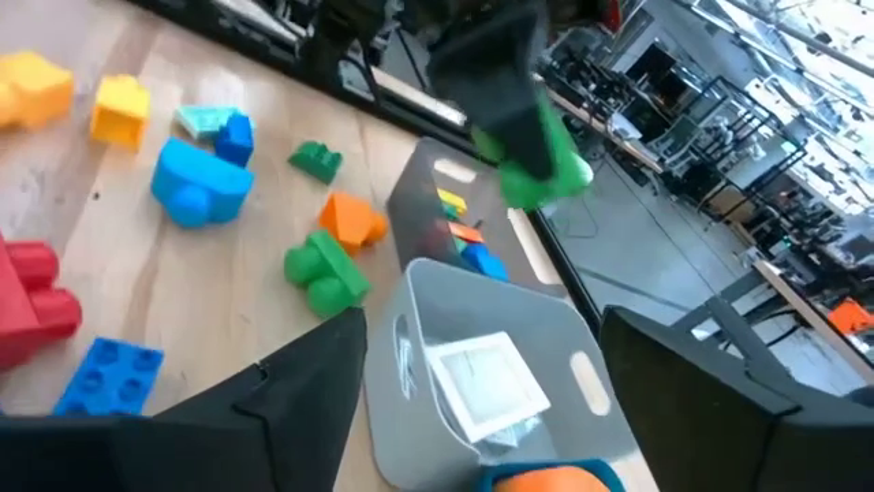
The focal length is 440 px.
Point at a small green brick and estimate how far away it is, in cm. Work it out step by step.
Pixel: (322, 272)
Edges: (307, 291), (348, 255)
Apparent size = sqrt((348 - 307)^2 + (291 - 255)^2) = 55 px
Real size: about 4.1 cm
Distance from the camera = focal length * real size / apparent size = 440 * 4.1 / 55 = 32.8 cm
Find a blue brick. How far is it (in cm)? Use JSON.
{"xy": [111, 384], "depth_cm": 20.7}
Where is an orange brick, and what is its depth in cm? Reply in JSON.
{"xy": [357, 224], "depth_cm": 38.2}
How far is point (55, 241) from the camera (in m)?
0.256
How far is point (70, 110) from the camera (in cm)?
32.4
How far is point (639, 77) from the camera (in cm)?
479.8
